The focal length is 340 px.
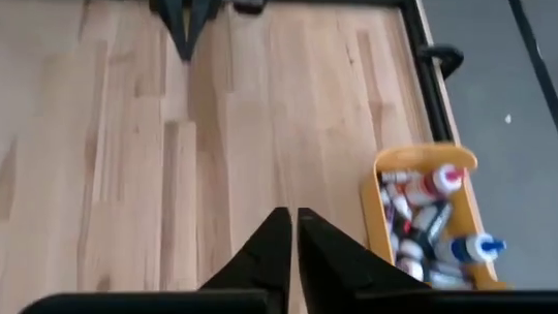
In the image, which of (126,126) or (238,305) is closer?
(238,305)

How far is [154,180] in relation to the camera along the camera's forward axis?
43.5 centimetres

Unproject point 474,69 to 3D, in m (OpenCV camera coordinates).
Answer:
(0.991, -0.442, 1.737)

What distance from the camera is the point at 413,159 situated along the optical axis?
459mm

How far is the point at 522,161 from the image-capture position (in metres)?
1.60

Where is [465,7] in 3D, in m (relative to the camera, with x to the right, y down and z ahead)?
(1.017, -0.816, 1.874)

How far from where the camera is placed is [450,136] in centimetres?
51.6

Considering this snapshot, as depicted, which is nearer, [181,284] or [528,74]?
[181,284]

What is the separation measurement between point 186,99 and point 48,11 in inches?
10.12

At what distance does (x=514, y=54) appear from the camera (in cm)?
181.7

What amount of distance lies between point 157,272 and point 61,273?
111 millimetres

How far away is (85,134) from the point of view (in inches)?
17.29

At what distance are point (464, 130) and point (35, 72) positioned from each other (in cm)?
166.9

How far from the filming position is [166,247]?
0.41 m

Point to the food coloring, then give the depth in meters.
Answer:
(424,219), 0.446 meters

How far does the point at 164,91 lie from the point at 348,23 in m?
0.33

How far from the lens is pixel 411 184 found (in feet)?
1.51

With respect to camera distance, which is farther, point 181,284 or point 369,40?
point 369,40
